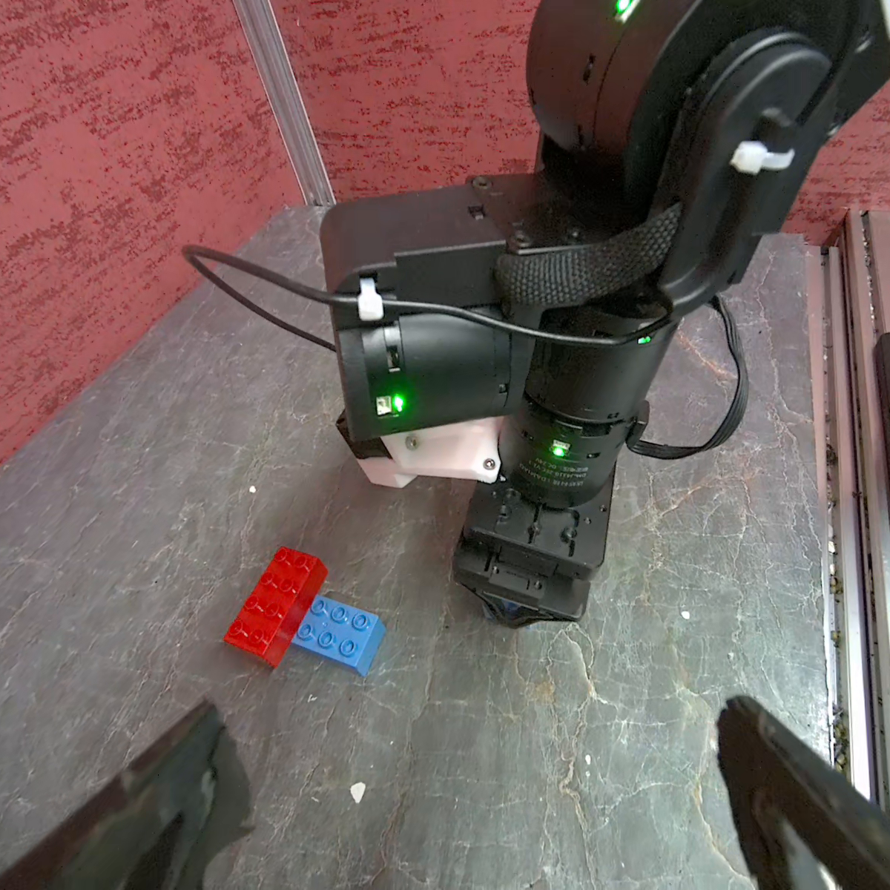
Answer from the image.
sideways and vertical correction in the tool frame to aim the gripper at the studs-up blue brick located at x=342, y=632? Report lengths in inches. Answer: left: 3.2, down: 6.1
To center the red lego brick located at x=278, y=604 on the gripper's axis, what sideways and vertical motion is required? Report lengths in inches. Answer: left: 4.7, down: 5.4
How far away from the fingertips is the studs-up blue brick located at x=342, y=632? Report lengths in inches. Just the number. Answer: 9.6
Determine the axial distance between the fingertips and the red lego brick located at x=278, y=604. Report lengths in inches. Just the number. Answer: 6.8
